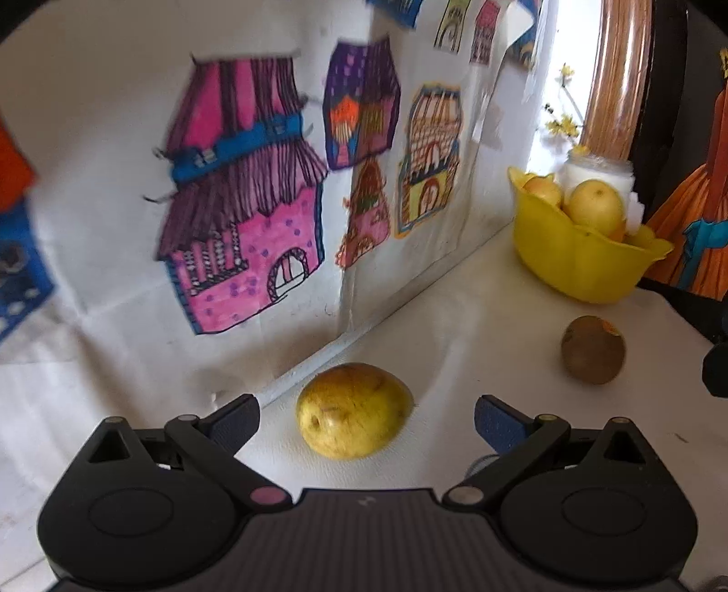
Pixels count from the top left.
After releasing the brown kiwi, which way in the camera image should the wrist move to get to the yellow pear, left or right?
left

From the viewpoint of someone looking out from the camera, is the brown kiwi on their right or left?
right

